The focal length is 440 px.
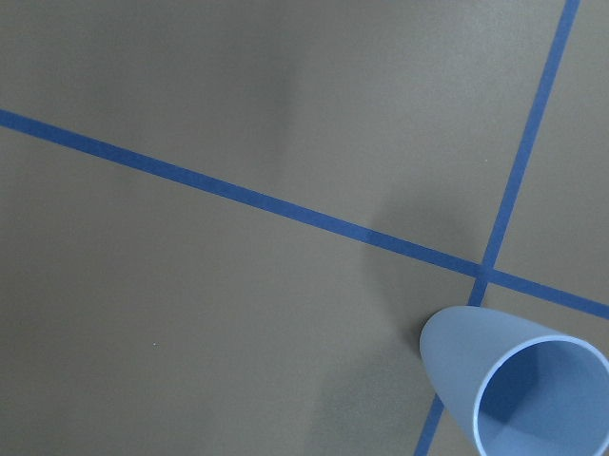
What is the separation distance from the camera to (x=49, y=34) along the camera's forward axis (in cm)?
27.3

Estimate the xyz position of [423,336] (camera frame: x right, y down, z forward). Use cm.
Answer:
(8.1, 7.3, 30.3)

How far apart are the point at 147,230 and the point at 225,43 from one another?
0.432 feet

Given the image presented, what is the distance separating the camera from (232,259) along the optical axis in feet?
0.975

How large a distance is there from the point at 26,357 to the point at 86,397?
46mm

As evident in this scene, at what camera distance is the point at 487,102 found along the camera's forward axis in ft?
1.009

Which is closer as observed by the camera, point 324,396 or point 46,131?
point 46,131

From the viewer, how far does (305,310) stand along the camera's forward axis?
305 millimetres

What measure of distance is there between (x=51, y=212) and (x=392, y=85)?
238 mm

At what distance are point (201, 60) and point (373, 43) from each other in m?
0.114

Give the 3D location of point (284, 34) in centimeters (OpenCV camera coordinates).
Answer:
(-1.4, -12.8, 28.9)

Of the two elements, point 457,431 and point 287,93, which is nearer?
point 287,93

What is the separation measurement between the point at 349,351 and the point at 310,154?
14.0 cm

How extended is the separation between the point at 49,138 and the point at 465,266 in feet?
0.954

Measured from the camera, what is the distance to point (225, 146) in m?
0.291

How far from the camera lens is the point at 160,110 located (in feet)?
0.933

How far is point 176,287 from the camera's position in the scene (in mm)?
295

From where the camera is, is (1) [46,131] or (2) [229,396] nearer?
(1) [46,131]

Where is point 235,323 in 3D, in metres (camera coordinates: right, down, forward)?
(-0.047, 0.063, 0.301)

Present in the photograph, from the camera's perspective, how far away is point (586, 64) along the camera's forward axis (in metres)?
0.313

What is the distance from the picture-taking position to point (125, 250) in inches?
11.38
